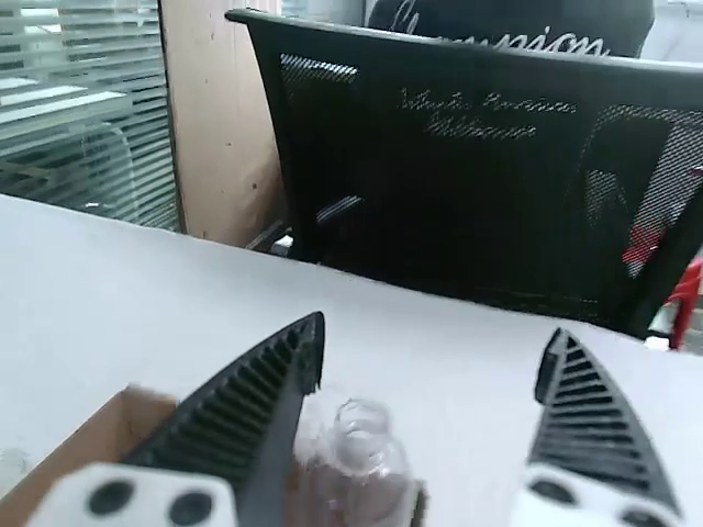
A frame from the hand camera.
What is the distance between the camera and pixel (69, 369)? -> Around 34.0 cm.
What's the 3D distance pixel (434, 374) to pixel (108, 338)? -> Around 23.7 cm.
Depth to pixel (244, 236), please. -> Around 144.8 cm.
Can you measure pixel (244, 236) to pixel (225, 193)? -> Around 16.7 cm.
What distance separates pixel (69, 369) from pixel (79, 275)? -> Around 12.9 cm.
